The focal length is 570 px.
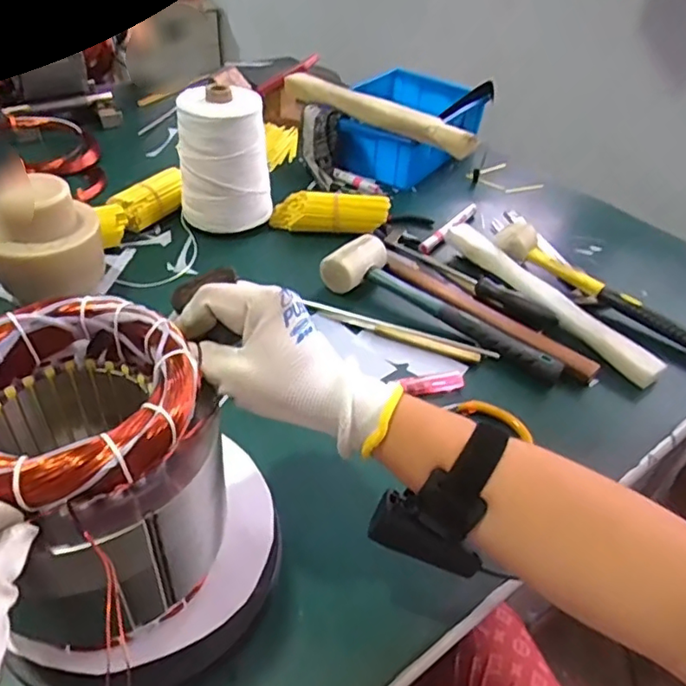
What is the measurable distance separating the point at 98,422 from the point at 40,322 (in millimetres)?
86

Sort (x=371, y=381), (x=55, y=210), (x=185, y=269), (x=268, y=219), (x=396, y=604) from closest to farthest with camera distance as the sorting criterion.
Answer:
(x=371, y=381) < (x=396, y=604) < (x=55, y=210) < (x=185, y=269) < (x=268, y=219)

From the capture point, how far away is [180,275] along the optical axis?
0.690 m

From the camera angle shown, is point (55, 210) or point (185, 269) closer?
point (55, 210)

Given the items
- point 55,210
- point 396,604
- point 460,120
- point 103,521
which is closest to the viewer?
point 103,521

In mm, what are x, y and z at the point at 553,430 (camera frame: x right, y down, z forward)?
(220, 91, 596)

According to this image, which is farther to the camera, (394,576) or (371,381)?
(394,576)

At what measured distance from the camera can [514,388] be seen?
603mm

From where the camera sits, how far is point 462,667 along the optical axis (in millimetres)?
610

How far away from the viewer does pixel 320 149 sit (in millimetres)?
892

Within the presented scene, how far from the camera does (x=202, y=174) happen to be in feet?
2.309

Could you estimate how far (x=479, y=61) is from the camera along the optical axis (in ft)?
5.441

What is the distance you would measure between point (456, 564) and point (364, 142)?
0.696 meters

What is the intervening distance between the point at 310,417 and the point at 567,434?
36.5 centimetres

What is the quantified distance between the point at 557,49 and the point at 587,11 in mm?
151

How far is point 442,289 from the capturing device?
68.2cm

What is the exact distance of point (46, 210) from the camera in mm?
564

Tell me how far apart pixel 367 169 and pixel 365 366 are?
1.401 feet

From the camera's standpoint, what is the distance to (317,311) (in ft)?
2.112

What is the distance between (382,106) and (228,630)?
720 mm

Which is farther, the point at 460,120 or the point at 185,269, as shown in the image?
the point at 460,120

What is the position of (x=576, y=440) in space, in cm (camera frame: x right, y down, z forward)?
(24.0, 10.0, 58.9)

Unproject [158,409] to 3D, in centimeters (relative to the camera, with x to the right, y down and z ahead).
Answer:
(-9.0, 3.2, 28.0)
